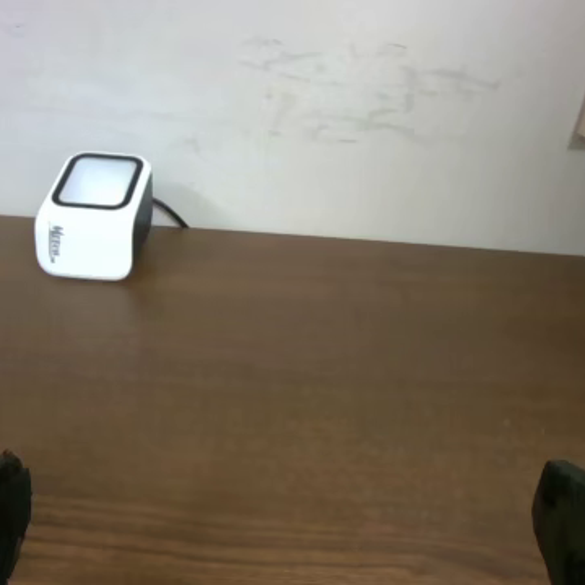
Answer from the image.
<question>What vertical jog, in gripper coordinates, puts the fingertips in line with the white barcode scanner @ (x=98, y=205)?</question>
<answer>6.0 centimeters down.</answer>
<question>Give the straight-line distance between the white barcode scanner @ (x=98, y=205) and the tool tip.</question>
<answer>44.7 centimeters.</answer>
